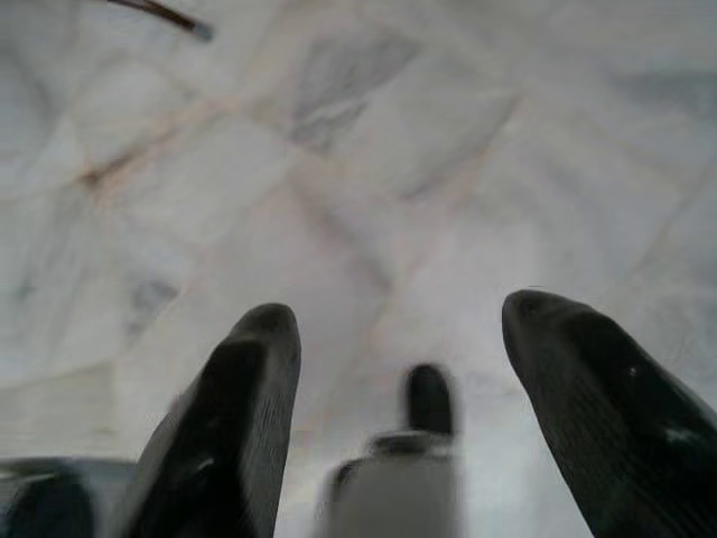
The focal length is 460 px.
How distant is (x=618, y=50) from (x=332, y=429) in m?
0.826

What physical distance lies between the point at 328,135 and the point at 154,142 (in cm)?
32.3

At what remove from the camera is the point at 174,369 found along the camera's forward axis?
27.78 inches

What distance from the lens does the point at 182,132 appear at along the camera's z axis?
0.811 m

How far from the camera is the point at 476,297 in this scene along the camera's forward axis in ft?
2.157

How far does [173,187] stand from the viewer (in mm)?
795

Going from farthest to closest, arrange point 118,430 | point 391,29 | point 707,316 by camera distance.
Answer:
point 391,29 > point 118,430 > point 707,316

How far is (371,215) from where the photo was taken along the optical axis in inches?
27.79

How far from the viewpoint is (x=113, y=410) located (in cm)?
72.1

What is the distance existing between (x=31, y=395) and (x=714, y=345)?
1.048 meters

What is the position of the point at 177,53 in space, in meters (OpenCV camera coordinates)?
(-0.337, -0.398, 0.839)

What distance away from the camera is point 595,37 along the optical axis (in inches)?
32.26

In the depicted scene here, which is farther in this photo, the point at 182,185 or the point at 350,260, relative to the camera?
the point at 182,185

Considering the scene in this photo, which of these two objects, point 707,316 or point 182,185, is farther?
point 182,185

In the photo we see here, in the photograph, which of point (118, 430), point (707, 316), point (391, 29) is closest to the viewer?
point (707, 316)

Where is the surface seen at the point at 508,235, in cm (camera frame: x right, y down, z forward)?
(22.1, -4.5, 66.9)

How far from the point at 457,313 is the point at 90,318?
2.006 feet

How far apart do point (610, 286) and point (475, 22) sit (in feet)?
1.715

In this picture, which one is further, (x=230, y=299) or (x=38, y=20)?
(x=38, y=20)

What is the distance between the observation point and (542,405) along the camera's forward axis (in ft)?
0.286

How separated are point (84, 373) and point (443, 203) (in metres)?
0.649

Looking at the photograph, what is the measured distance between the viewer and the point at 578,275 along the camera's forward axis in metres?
0.644

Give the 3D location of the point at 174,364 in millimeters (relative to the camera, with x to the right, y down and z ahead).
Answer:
(-289, 154, 707)
